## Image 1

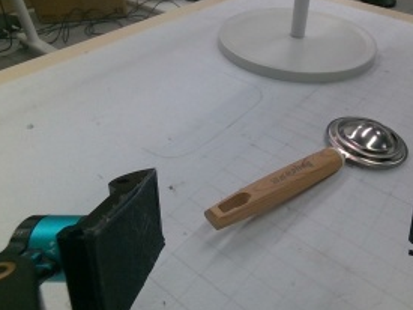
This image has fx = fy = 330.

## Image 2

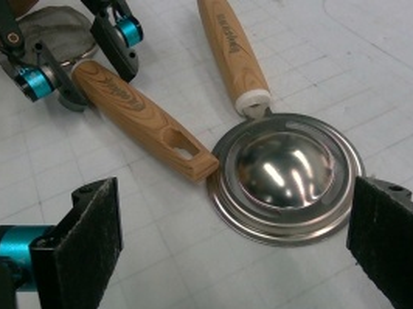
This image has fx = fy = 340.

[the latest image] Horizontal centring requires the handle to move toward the right.
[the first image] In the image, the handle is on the right.
